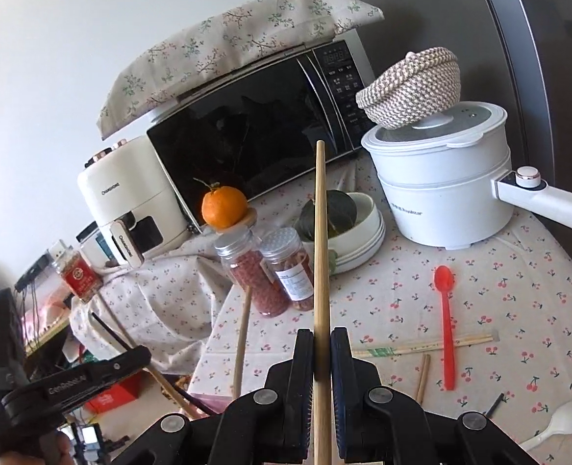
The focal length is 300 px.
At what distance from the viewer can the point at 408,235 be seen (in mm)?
451

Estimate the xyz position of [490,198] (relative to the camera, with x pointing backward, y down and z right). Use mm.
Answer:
(-340, -53, 273)

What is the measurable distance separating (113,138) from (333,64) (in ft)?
2.263

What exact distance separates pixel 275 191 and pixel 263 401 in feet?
2.006

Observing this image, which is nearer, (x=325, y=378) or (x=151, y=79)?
(x=325, y=378)

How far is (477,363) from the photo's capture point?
9.69 inches

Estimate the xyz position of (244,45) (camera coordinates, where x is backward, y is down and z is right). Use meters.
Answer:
(-0.497, -0.358, -0.089)

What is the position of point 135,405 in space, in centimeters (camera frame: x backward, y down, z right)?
(-86.7, 60.2, -57.1)

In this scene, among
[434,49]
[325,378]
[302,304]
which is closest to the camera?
[325,378]

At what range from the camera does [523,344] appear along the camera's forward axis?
23.1 cm

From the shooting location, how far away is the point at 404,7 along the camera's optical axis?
511 millimetres

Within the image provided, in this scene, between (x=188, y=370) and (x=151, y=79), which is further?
(x=188, y=370)

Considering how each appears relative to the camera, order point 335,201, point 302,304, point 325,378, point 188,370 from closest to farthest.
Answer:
point 325,378
point 302,304
point 335,201
point 188,370

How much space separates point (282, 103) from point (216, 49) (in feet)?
0.568

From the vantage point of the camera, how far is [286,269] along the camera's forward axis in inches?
16.37

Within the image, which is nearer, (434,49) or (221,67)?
(434,49)

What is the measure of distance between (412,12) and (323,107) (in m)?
0.320

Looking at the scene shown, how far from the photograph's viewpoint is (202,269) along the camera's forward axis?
656 millimetres

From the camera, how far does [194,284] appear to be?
2.182 ft

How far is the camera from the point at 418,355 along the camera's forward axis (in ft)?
0.967

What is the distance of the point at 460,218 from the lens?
366 mm

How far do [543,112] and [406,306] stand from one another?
39.9cm

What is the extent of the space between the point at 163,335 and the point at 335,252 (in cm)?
50.9
